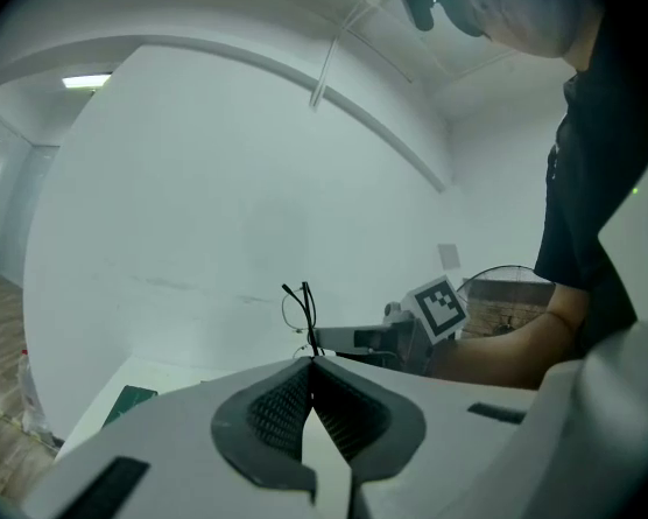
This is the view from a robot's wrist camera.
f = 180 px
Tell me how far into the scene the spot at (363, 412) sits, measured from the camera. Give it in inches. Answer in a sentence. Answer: The spot at (363, 412) sits 2.3 in from the camera.
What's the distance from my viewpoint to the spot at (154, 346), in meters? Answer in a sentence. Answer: The z-distance from the camera to the spot at (154, 346) is 0.402 m.
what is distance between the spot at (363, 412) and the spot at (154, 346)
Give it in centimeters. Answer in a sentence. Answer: The segment joining the spot at (363, 412) and the spot at (154, 346) has a length of 72.3 cm.
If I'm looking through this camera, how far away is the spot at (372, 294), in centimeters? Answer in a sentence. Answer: Measured from the camera, the spot at (372, 294) is 89.9 cm away.
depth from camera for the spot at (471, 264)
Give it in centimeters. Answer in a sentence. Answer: The distance from the camera to the spot at (471, 264) is 118.4 cm.
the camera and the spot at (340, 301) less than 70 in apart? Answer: Yes.
